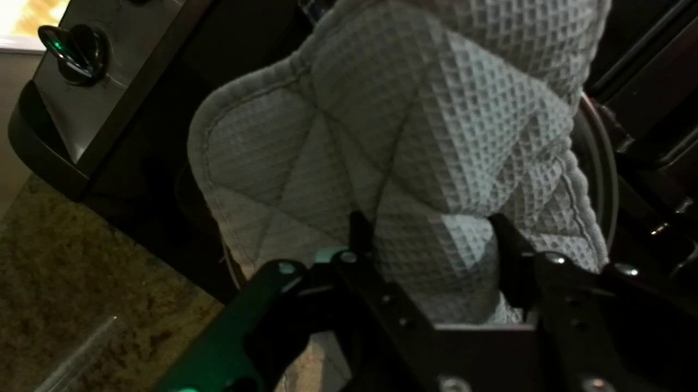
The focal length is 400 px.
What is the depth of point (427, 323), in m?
0.089
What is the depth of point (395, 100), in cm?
12.7
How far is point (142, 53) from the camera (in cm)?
28.6
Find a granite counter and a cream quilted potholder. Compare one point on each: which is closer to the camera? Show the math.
Granite counter: pixel (92, 277), depth ~ 34.2 cm
Cream quilted potholder: pixel (337, 147), depth ~ 14.8 cm
Comparison: 14.8 < 34.2
Answer: cream quilted potholder
